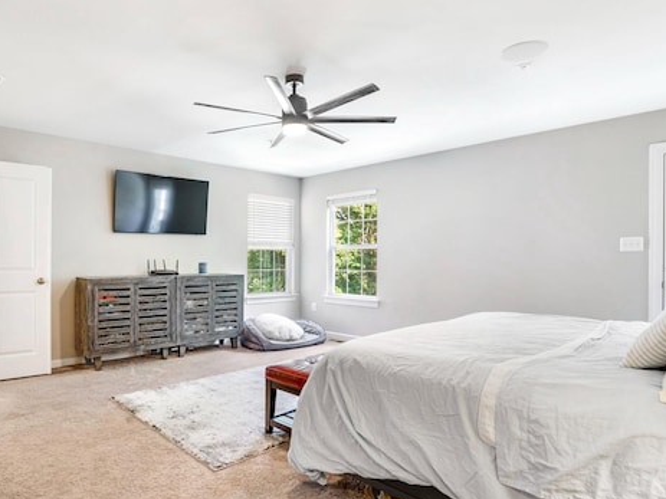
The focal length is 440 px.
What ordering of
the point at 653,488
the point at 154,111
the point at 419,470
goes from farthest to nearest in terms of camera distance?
the point at 154,111
the point at 419,470
the point at 653,488

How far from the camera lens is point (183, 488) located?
210 cm

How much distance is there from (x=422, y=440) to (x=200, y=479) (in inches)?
48.6

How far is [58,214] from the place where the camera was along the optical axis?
14.2ft

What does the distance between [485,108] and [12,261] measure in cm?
442

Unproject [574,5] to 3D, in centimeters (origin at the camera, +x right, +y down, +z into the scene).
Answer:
(117, -119, 227)

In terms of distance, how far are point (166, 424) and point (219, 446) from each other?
535 millimetres

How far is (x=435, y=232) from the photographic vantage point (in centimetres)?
520

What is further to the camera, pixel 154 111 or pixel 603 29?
pixel 154 111

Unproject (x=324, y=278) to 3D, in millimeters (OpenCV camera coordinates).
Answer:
(-147, 424, 6358)

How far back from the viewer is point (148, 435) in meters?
2.70

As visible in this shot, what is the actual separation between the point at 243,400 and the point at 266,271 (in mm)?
3172

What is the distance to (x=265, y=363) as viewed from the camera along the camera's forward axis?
15.2ft

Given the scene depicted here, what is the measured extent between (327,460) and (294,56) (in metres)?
2.27

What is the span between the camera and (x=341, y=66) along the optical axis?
2850 mm

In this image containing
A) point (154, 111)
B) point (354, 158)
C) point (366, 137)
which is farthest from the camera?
point (354, 158)

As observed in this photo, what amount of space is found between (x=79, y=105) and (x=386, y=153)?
10.5 ft

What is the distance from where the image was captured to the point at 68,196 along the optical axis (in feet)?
14.5

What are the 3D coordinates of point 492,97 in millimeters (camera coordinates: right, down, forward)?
(1202, -1161, 3481)

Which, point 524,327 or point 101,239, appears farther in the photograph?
point 101,239

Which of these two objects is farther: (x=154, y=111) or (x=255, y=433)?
(x=154, y=111)

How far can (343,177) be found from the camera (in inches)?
242

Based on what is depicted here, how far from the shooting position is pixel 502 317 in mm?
3213
